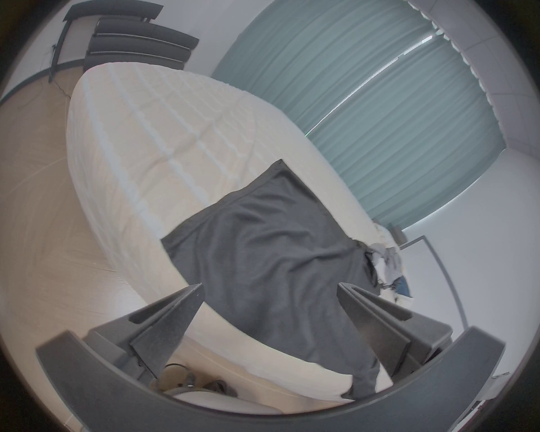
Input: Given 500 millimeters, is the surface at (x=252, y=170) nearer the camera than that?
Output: yes
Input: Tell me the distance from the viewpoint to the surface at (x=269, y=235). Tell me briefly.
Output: It's roughly 236 millimeters from the lens.
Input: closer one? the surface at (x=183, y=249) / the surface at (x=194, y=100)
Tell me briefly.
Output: The surface at (x=183, y=249) is closer.
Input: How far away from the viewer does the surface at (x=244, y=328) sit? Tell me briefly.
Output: It's about 148 millimeters away.
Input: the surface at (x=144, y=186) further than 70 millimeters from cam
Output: yes
